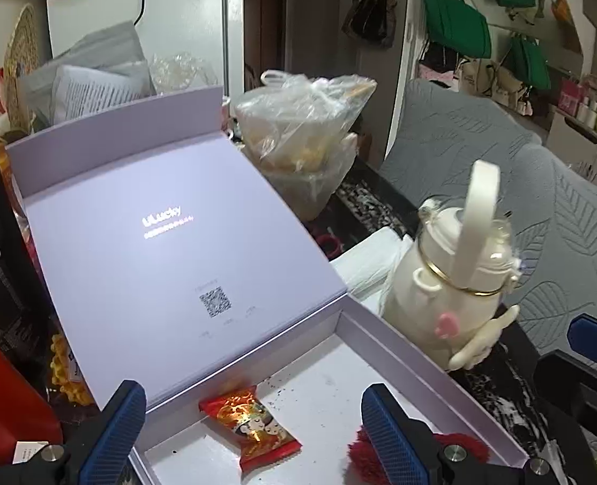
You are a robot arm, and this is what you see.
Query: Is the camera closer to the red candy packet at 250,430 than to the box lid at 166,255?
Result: Yep.
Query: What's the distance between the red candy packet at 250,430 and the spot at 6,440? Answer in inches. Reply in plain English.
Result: They're about 6.9 inches apart.
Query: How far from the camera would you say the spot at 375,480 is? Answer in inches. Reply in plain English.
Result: That's 6.9 inches.
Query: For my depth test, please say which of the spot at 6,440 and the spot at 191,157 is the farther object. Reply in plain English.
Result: That would be the spot at 191,157.
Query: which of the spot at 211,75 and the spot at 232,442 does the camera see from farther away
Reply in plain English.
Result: That would be the spot at 211,75.
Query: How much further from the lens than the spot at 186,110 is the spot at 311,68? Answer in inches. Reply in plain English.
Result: Looks like 107.9 inches.
